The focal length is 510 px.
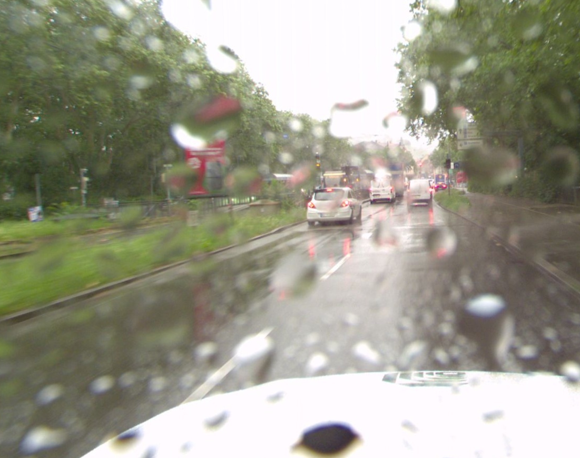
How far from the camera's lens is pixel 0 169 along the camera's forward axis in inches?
1590

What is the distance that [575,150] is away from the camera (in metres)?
20.6

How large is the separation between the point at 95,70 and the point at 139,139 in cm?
1448

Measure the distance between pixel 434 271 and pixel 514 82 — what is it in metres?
15.2

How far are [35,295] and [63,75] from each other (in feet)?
106

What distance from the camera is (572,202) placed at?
2089 cm

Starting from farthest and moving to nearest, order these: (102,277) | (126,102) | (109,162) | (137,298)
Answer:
(109,162), (126,102), (137,298), (102,277)

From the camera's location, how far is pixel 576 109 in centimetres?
2195

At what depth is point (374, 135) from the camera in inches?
2216

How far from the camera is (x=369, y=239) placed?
1394cm

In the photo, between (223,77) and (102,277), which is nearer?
(102,277)

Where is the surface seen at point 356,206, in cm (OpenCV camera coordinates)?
(276, -89, 2029)

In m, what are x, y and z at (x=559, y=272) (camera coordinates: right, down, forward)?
(4.17, 0.71, 7.29)

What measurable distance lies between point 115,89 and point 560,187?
33.3 metres

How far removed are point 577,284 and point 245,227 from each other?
1121cm

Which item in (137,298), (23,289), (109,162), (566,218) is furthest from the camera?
(109,162)

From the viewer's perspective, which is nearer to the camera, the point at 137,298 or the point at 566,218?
the point at 137,298

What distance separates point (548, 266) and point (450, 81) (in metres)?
18.8

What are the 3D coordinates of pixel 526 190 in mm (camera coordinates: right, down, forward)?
(14509, -2193, 28911)

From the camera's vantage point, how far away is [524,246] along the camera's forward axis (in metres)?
10.4

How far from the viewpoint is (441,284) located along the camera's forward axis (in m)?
7.42

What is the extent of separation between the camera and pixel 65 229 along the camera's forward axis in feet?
77.7

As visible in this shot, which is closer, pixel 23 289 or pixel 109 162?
pixel 23 289
